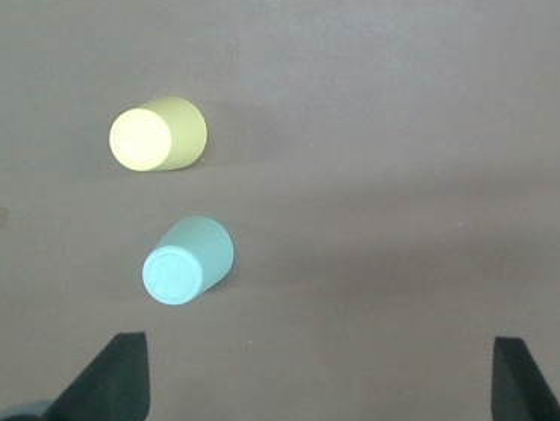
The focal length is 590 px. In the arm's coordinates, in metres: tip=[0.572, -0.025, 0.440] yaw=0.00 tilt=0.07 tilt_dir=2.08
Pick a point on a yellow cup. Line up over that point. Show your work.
Yellow cup: at (158, 135)
Going straight down, the gripper lands at: (365, 170)
Offset right in the image ≈ -0.184 m
Offset up in the image ≈ 0.043 m
Image right, in the arm's axes = (cos(yaw), sin(yaw)) = (cos(0.00), sin(0.00)) = (1.000, 0.000)
Image up, in the arm's axes = (-sin(yaw), cos(yaw)) = (0.000, 1.000)
Move = offset right * image right + offset up * image up = -0.184 * (1.000, 0.000) + 0.043 * (0.000, 1.000) = (-0.184, 0.043) m
New position = tip + move = (0.572, -0.025) + (-0.184, 0.043) = (0.388, 0.018) m
Distance to move = sqrt((-0.184)^2 + 0.043^2) = 0.189 m
Lined up to begin with (within 0.02 m)? 0.189 >= 0.02, so no
